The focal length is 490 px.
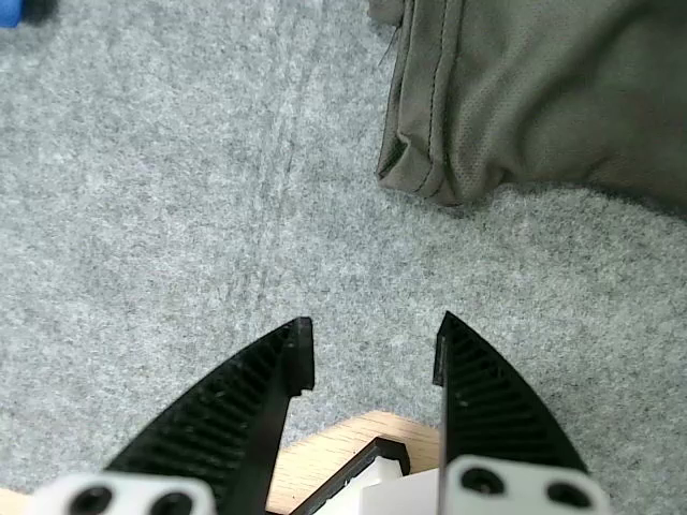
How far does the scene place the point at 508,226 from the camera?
186mm

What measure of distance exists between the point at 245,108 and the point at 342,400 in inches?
4.94

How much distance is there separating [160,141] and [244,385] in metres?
0.126

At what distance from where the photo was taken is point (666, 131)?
0.162 metres

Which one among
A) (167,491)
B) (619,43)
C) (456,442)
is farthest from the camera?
(619,43)

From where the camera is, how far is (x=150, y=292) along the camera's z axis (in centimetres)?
20.6

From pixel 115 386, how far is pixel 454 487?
183mm

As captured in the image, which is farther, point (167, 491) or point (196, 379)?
point (196, 379)

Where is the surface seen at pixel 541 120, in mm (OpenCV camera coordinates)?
(69, -43, 161)

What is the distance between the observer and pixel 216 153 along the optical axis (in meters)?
0.190

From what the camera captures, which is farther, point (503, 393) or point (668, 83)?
point (668, 83)

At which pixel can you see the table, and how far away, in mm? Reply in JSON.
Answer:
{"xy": [162, 193], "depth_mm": 196}

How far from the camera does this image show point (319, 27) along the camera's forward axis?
177mm

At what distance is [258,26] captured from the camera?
0.178 m

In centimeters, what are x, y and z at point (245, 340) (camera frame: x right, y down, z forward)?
(-3.6, 3.8, 20.7)

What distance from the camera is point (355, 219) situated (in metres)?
0.191

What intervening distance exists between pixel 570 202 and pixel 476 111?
5.3 cm

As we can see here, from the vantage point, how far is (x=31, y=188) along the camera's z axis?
201 mm
